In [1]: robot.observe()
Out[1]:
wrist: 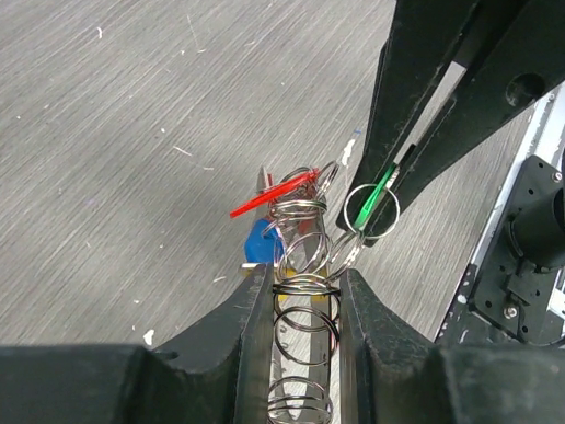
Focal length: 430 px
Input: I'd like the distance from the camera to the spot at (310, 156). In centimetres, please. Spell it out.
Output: forty centimetres
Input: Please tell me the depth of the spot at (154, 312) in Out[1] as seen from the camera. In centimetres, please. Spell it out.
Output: thirty-one centimetres
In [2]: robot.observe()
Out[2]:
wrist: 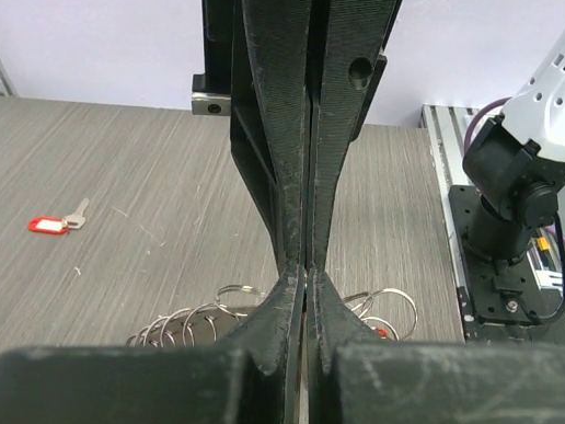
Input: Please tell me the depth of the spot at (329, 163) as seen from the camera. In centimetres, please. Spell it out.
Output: fifteen centimetres
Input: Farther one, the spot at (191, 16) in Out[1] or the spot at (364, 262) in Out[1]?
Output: the spot at (191, 16) in Out[1]
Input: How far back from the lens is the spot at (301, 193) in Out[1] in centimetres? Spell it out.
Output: seventeen centimetres
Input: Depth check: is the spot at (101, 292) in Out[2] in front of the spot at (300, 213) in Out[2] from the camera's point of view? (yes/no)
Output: no
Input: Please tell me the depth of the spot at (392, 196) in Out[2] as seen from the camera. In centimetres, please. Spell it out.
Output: fifty-four centimetres
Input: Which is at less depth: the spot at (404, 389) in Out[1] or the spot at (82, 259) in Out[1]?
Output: the spot at (404, 389) in Out[1]
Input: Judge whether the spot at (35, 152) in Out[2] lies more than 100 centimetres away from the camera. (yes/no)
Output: no
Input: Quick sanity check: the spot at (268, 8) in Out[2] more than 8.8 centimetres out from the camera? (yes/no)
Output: yes
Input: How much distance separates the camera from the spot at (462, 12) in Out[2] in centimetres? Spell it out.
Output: fifty-nine centimetres
